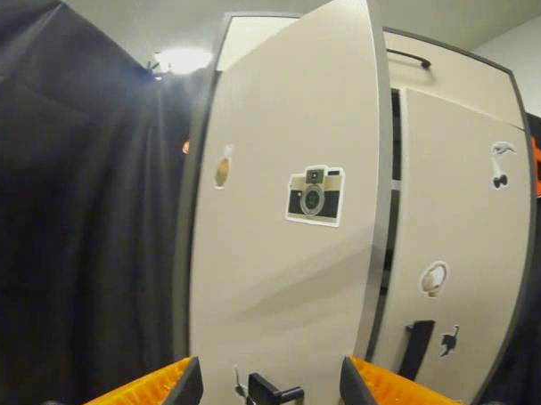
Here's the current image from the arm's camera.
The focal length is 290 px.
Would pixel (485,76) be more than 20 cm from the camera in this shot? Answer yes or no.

yes

